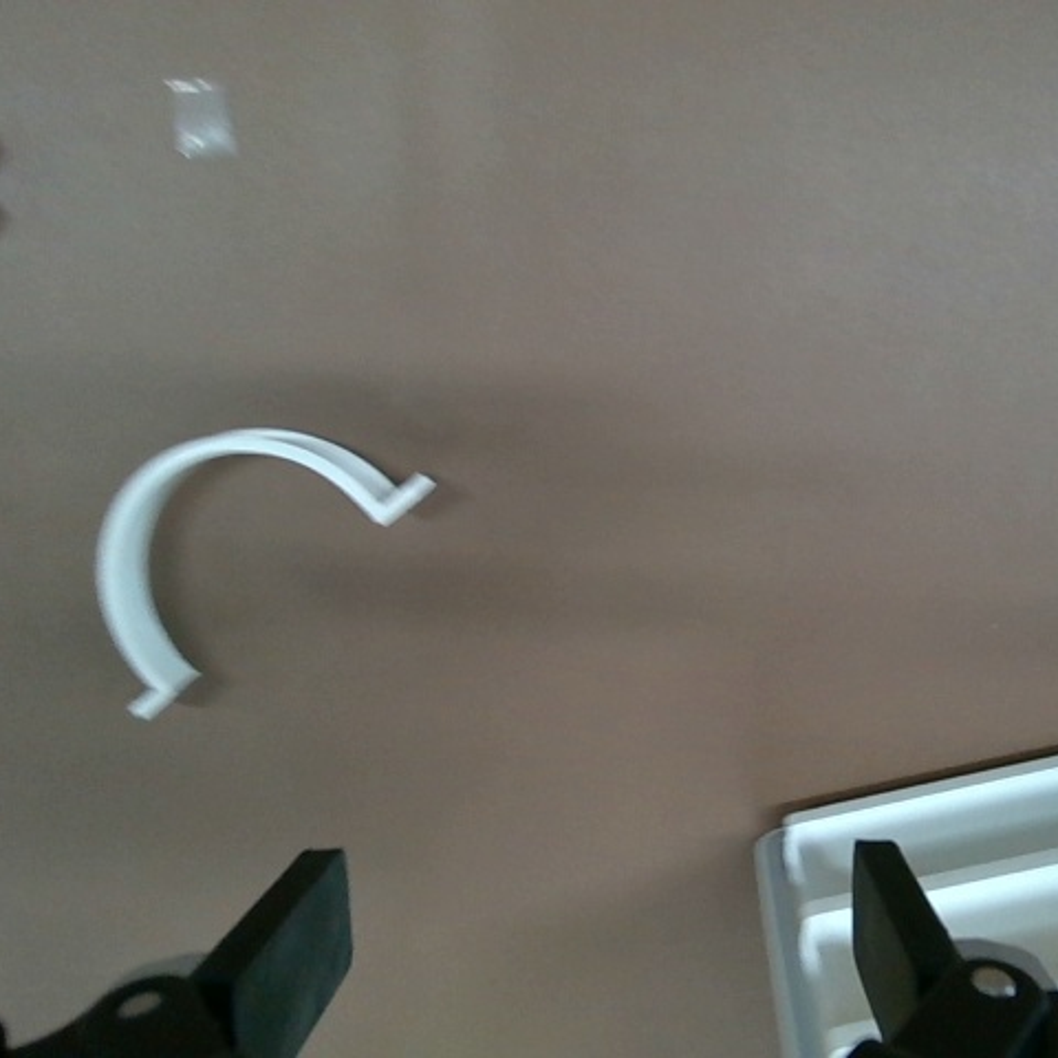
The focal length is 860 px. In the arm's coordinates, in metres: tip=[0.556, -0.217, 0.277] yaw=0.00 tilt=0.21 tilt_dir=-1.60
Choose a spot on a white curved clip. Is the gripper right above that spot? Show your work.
White curved clip: at (126, 538)
Where the gripper would land: (641, 498)
Gap right in the image ≈ -0.259 m
Gap up in the image ≈ -0.013 m
Image right, in the arm's axes = (cos(yaw), sin(yaw)) = (cos(0.00), sin(0.00)) = (1.000, 0.000)
Image up, in the arm's axes = (-sin(yaw), cos(yaw)) = (0.000, 1.000)
Move = gap right · image right + gap up · image up = -0.259 · (1.000, 0.000) + (-0.013) · (0.000, 1.000) = (-0.259, -0.013) m
New position = tip + move = (0.556, -0.217) + (-0.259, -0.013) = (0.297, -0.230) m
Distance to move = √((-0.259)² + (-0.013)²) = 0.259 m
Lined up (within 0.02 m)? 0.259 ≥ 0.02, so no
